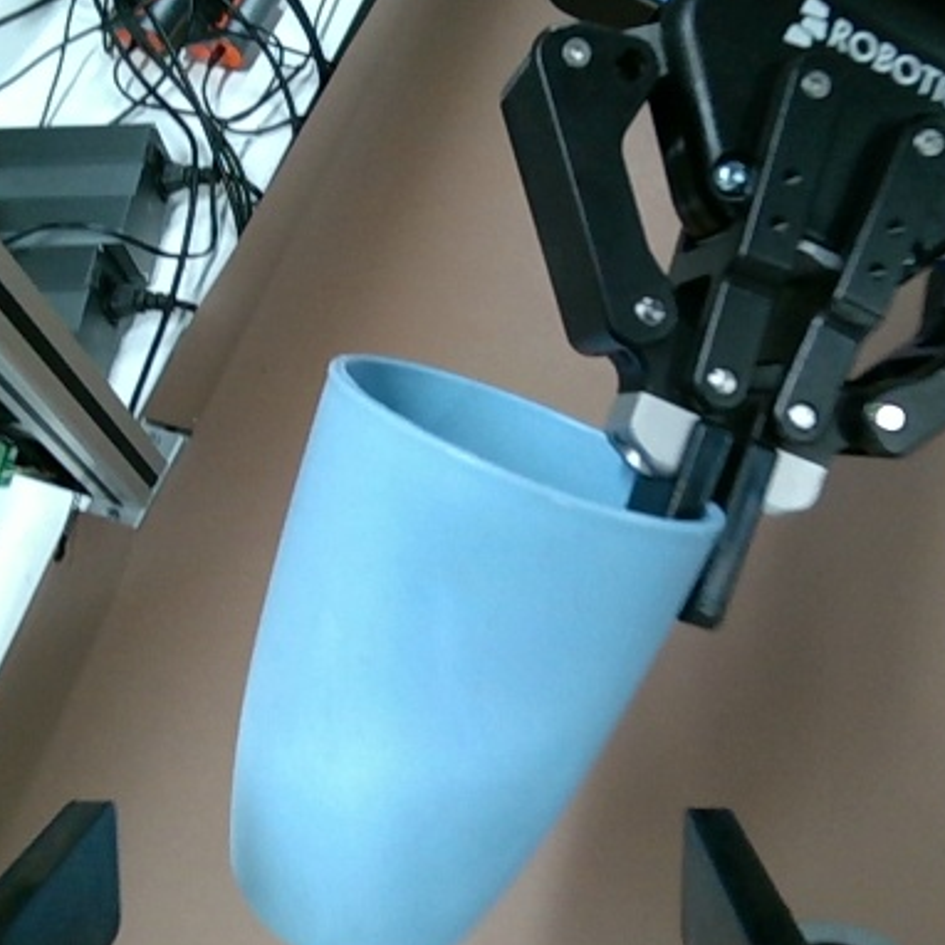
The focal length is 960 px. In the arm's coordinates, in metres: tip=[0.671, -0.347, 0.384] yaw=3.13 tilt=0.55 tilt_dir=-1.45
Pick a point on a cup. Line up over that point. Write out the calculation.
Cup: pixel (421, 703)
Where the gripper would land: (431, 843)
Error right in the image ≈ 0.001 m
Error up in the image ≈ 0.024 m
Image right, in the arm's axes = (cos(yaw), sin(yaw)) = (cos(3.13), sin(3.13)) = (-1.000, 0.012)
Image up, in the arm's axes = (-sin(yaw), cos(yaw)) = (-0.012, -1.000)
Move = error right × image right + error up × image up = 0.001 × (-1.000, 0.012) + 0.024 × (-0.012, -1.000) = (-0.001, -0.024) m
Target = tip + move = (0.671, -0.347) + (-0.001, -0.024) = (0.670, -0.371) m
Length of the move = √((-0.001)² + (-0.024)²) = 0.024 m
Lined up before moving (within 0.02 m)? 0.024 ≥ 0.02, so no
